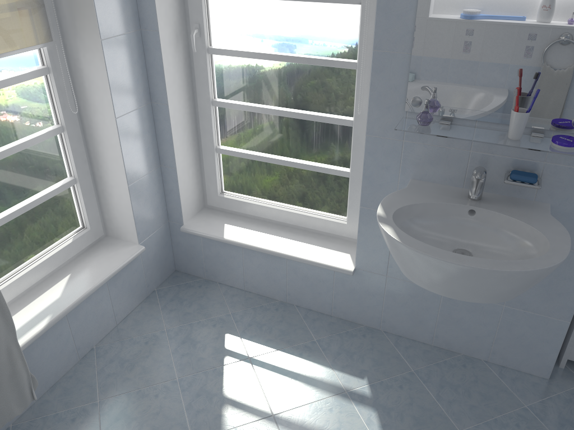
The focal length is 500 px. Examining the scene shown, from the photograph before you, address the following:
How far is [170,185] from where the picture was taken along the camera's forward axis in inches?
102

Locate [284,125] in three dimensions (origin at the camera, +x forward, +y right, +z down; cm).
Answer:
(238, -1, -43)

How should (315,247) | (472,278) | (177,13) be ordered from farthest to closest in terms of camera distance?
(315,247), (177,13), (472,278)

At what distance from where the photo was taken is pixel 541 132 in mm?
1718

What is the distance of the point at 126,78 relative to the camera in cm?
220

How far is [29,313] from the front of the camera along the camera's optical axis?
208 cm

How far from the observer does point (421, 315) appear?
2.31m

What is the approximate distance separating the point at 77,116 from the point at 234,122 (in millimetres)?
729

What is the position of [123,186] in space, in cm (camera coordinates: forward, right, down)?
(237, -78, -14)

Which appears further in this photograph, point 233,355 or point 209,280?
point 209,280

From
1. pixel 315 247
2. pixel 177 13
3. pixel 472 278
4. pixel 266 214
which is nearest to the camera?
pixel 472 278

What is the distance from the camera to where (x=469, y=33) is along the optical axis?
66.0 inches

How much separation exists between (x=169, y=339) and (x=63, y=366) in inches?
18.6

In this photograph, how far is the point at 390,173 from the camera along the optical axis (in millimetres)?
2041

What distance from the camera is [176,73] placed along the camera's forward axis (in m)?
2.35

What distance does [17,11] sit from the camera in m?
1.84

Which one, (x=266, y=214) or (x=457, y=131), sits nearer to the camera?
(x=457, y=131)

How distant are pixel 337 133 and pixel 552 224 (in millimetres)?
985

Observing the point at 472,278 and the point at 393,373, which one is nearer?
the point at 472,278

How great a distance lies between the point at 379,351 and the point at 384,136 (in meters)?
1.02

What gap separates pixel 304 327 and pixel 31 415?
1.25 meters

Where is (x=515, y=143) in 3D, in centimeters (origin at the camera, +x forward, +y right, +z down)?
(165, 76, -24)

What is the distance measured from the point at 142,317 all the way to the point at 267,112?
1214 millimetres
